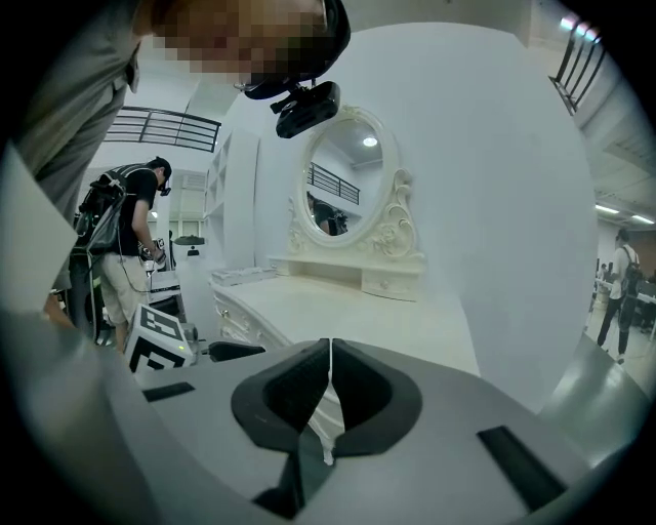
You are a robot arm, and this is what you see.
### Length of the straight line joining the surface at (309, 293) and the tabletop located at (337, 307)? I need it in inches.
5 inches

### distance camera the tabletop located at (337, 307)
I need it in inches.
15 inches

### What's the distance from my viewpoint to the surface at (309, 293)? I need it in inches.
19 inches

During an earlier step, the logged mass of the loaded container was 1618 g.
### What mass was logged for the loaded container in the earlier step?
1618 g

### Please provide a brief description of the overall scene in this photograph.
The photograph shows a bright, largely white indoor space viewed through a wide-angle lens, with an ornate white vanity table ahead of a gripper. A person wearing head-mounted equipment leans in at the upper left, and other people wearing backpacks stand in the background.

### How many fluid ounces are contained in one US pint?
One US pint contains 16 US fluid ounces.

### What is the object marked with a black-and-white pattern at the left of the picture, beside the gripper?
A cube with fiducial-style markers

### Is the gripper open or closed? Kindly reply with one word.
Closed

